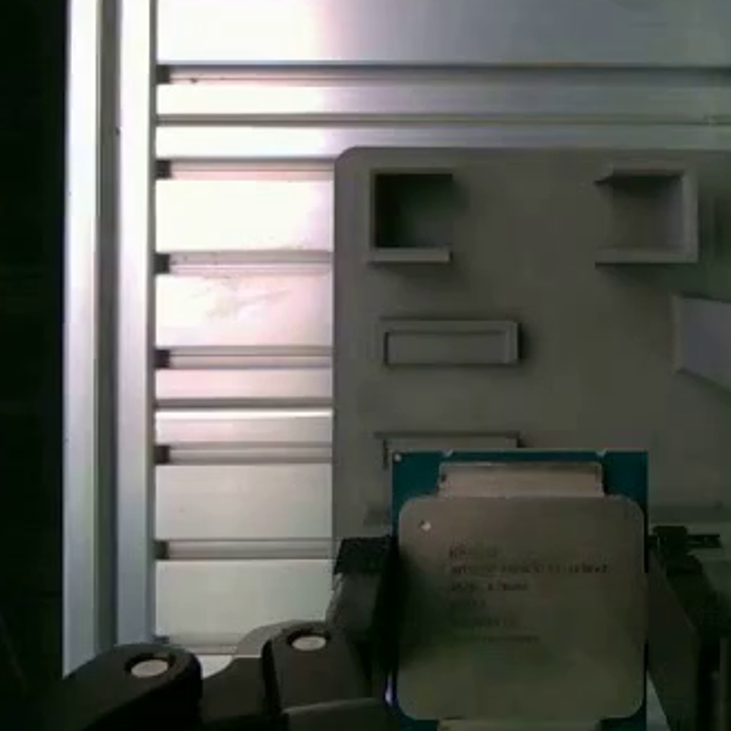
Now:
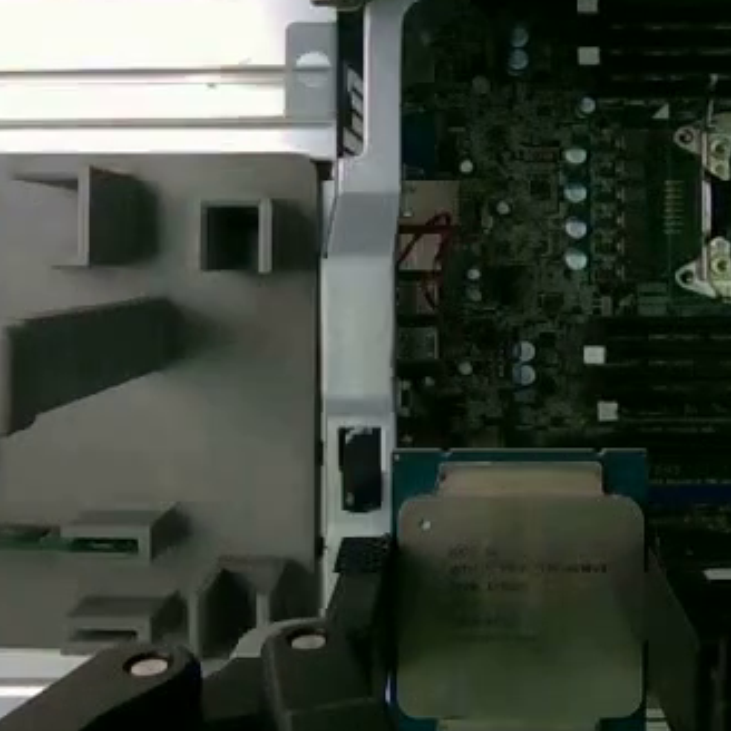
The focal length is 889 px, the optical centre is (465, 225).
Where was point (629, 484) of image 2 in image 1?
on the gripper
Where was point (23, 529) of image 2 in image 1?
hidden
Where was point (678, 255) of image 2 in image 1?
out of view
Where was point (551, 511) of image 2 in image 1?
moved
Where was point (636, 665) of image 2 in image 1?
on the gripper
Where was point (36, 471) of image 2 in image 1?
hidden
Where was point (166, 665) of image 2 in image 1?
on the gripper
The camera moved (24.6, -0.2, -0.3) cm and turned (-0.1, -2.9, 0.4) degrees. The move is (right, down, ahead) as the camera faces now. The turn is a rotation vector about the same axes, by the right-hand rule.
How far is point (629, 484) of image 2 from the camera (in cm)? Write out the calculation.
In image 1: it moves with the camera, so can't triangulate
Depth ~ 15.9 cm
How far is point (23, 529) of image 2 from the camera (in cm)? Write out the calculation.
In image 1: hidden, so can't triangulate
Depth ~ 36.4 cm
